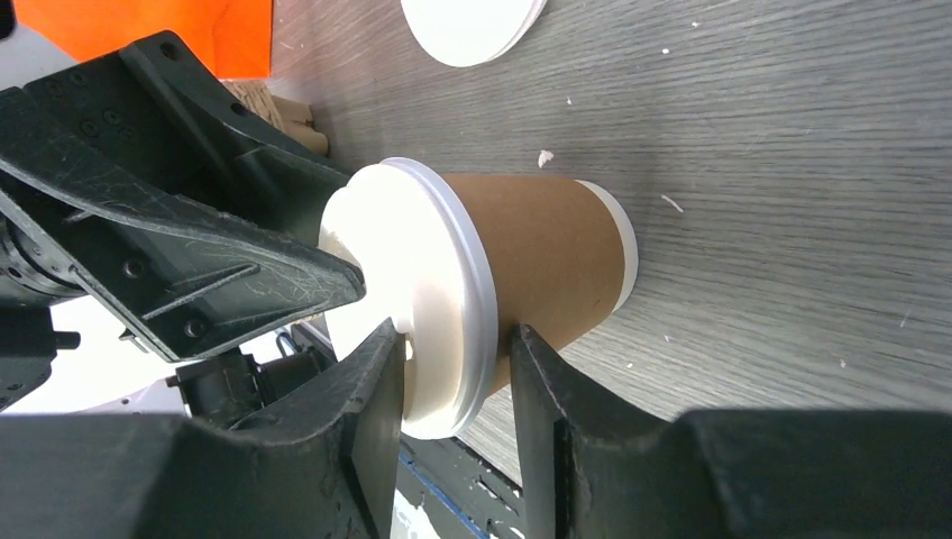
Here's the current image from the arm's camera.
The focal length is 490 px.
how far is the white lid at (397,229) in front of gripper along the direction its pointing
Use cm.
1.3 centimetres
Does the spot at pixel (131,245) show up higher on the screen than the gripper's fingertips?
yes
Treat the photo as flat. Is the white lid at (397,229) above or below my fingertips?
above
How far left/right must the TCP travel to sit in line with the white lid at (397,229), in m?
left: 0.017 metres
